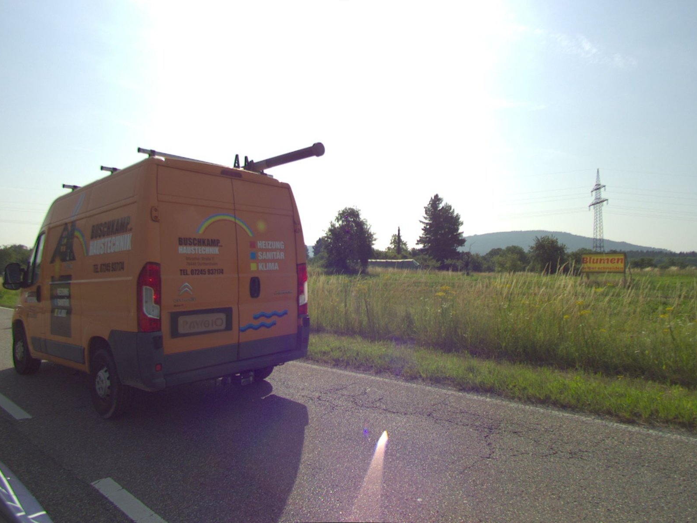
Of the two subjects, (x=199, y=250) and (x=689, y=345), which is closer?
(x=199, y=250)

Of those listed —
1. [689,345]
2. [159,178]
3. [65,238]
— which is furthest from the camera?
[689,345]

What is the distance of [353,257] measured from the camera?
14.2 feet

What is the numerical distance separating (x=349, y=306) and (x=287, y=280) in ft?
2.82

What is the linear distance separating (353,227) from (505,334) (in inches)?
157

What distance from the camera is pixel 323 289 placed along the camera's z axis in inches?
155

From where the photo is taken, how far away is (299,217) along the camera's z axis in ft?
12.4

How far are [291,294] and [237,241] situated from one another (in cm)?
67

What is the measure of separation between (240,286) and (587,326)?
5.33m

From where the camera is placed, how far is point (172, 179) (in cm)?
349

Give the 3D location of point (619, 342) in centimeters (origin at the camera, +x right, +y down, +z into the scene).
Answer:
(393, 115, 634)

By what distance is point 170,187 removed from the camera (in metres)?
3.49

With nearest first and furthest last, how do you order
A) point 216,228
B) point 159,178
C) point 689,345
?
1. point 216,228
2. point 159,178
3. point 689,345

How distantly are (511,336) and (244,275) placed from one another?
5.23 metres

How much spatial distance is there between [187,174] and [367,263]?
1.94m

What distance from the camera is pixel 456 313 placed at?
744 cm

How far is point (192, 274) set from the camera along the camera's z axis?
3.17 meters

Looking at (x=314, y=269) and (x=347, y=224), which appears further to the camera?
(x=347, y=224)

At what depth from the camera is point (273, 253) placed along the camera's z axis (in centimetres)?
352

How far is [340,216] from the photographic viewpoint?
421 centimetres

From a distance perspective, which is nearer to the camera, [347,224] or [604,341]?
[347,224]

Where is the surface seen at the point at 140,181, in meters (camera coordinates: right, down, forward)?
(-1.89, -0.70, 3.92)

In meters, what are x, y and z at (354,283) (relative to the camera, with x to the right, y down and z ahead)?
(0.06, 0.22, 4.29)
